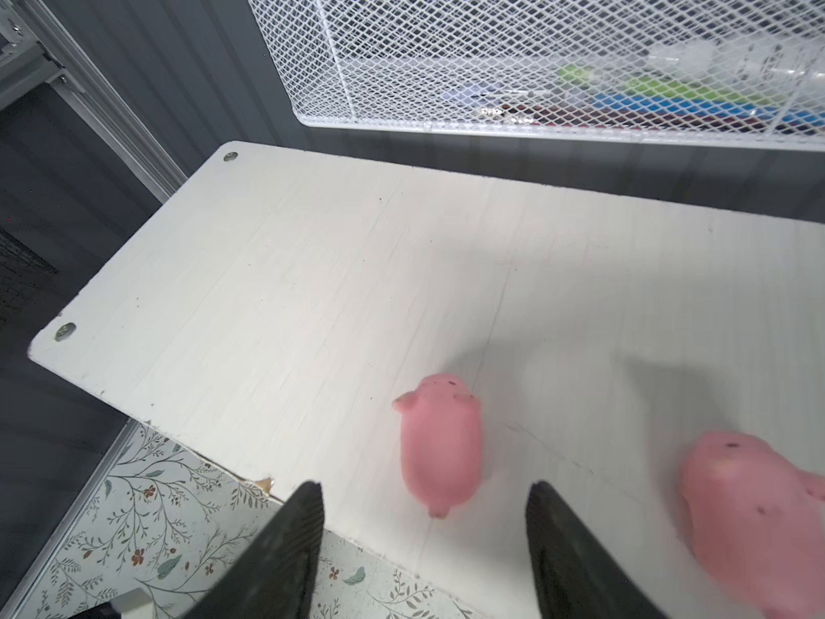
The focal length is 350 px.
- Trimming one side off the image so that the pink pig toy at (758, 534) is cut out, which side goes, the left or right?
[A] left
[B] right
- [B]
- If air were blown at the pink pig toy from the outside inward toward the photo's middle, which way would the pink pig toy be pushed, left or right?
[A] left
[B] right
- [A]
